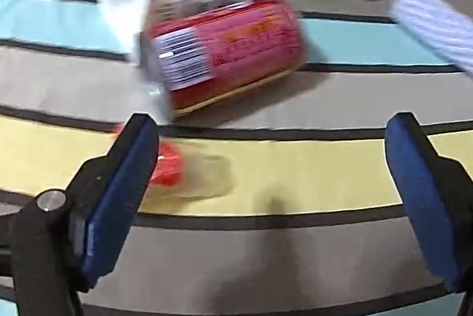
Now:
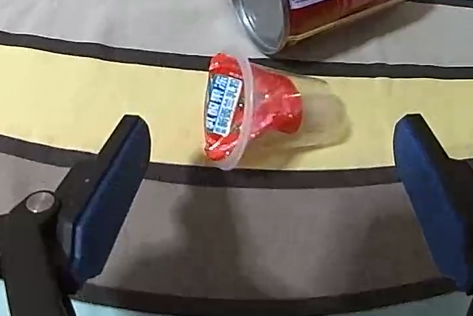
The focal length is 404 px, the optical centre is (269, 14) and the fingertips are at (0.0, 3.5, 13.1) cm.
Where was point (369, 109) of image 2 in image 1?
[252, 167]
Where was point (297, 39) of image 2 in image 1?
[187, 111]
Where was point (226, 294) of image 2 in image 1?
[138, 308]
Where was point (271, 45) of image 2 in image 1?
[170, 115]
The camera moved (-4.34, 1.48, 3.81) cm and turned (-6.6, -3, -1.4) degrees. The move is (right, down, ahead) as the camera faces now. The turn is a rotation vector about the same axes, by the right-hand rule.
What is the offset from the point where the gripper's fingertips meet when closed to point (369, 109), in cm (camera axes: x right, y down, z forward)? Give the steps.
Match in image 1: (252, 167)
Lens distortion: small
Without the rotation = (252, 167) rotated by (6.6, 3, 1.4) degrees = (270, 115)
Disparity in x = 270 − 369 = -99 px
Pixels from centre = 270 − 269 = 1 px
Depth = (focal length × move right − pixels from centre × move ahead) ÷ disparity = (404 × (-4.34) − 1 × 3.81) ÷ (-99) = (-1753.36 − 3.81) ÷ (-99) = -1757.17 ÷ (-99) = 17.7 cm
Right of the camera ≈ 4.5 cm
Down from the camera ≈ 4.3 cm
Offset = (right, down, depth) − fingertips = (4.5, 4.3, 17.7) − (0.0, 3.5, 13.1) = (4.5, 0.8, 4.6) cm
Between the fingers? no
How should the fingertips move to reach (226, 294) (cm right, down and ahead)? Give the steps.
Match in image 1: (138, 308)
Lens distortion: too large to triangulate
Depth by eye ≈ 11.1 cm
Right of the camera ≈ -1.4 cm
Down from the camera ≈ 9.3 cm
Offset = (right, down, depth) − fingertips = (-1.4, 9.3, 11.1) − (0.0, 3.5, 13.1) = (-1.4, 5.8, -2.0) cm
Between the fingers? no
